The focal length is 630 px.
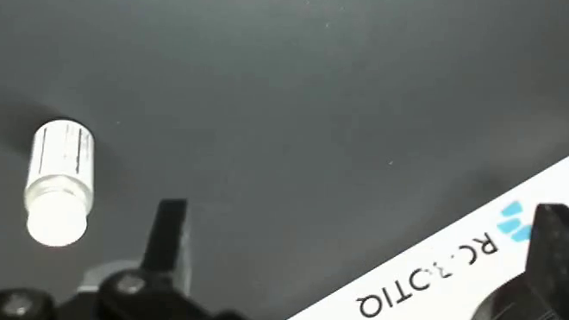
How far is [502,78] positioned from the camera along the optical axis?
0.611m

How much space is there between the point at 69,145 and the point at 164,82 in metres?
0.094

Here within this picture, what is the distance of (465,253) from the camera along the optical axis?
27.14 inches

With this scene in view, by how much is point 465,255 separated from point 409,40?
25.7 cm

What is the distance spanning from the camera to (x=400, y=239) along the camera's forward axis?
71.5 centimetres

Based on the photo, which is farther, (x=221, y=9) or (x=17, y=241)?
(x=17, y=241)

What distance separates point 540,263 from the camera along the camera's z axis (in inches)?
6.33

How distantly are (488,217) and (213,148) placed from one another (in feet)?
1.045

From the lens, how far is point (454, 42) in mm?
574

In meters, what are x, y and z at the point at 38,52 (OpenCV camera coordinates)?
(-0.193, -0.085, 0.484)

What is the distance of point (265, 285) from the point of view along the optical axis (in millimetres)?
709

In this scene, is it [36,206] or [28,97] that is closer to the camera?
[36,206]

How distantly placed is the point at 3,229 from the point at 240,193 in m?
0.227

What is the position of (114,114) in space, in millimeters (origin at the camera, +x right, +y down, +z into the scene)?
(-146, -39, 533)

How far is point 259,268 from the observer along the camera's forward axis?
0.689 m

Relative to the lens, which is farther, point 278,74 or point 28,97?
point 278,74

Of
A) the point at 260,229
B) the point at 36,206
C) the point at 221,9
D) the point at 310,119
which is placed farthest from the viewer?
the point at 260,229

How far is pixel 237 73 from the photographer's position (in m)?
0.539

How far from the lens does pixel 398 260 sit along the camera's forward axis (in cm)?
72.2

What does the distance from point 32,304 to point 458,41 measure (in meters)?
0.527

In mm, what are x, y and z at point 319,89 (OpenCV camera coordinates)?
(31, -64, 569)

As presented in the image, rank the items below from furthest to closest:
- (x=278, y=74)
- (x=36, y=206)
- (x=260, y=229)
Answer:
(x=260, y=229), (x=278, y=74), (x=36, y=206)

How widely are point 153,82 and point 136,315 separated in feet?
1.436
